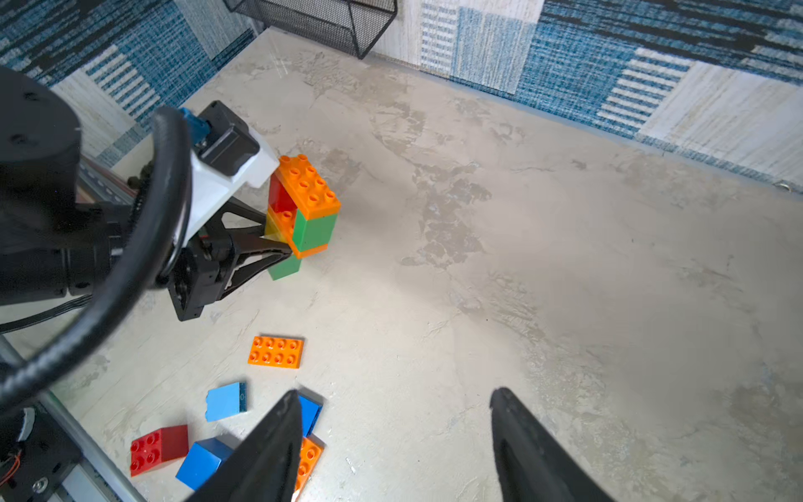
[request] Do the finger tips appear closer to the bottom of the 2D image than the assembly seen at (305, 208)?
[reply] Yes.
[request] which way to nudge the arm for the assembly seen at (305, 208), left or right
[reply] Left.
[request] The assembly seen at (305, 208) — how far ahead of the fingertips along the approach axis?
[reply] Roughly 6.5 inches.
